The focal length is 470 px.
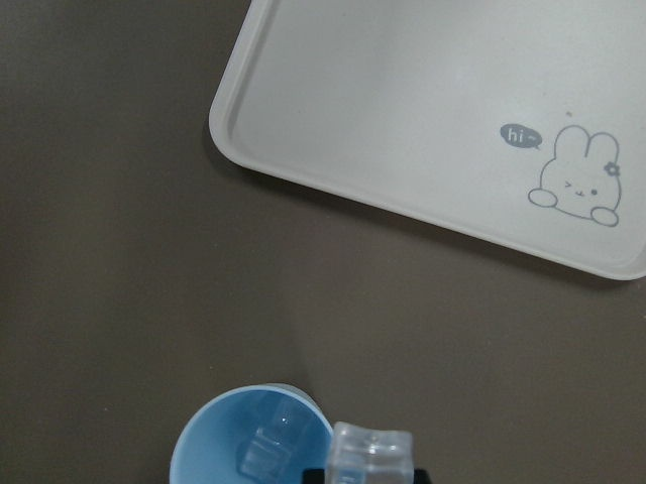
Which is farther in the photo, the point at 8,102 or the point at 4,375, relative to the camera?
the point at 8,102

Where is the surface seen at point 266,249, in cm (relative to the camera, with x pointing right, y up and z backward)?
(-3.7, -0.6, -30.4)

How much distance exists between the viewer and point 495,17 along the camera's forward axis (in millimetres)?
328

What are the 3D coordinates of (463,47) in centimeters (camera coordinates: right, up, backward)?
(9.7, 13.4, -32.5)

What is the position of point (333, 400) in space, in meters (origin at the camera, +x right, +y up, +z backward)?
(0.006, -0.099, -0.288)

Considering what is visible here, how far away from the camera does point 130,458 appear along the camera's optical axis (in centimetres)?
28.4

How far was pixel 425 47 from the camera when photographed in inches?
12.80

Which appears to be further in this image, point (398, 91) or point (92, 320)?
point (398, 91)

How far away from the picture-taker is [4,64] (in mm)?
329

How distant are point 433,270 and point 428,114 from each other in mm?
107

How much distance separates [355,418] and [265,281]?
0.102 meters

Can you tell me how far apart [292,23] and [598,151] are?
0.227m

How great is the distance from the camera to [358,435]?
15.6cm

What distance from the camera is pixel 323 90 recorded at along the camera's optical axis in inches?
12.64

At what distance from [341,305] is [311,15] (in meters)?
0.205

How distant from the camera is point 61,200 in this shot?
12.26 inches

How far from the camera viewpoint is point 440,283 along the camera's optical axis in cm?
29.9

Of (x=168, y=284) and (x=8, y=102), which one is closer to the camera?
(x=168, y=284)

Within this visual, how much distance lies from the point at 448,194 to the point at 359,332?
0.107m

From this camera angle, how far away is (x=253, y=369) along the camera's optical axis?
0.959ft

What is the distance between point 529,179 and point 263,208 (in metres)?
0.176
